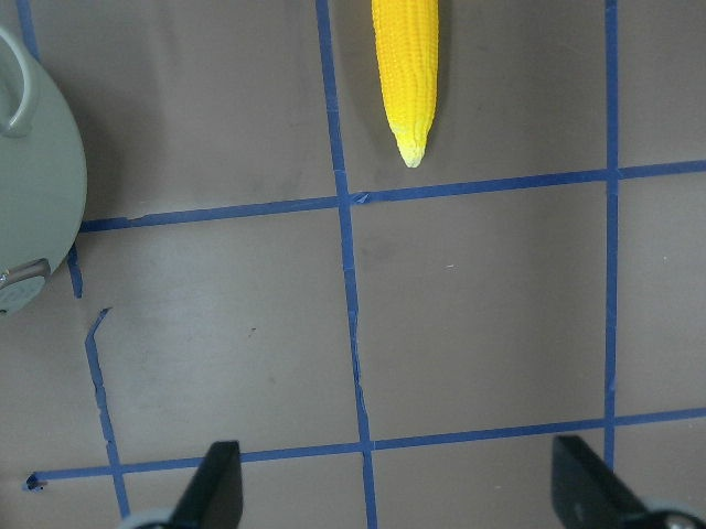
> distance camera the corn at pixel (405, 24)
about 37.5 cm
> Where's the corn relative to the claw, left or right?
right
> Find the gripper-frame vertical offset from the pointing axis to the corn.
21.4 cm up
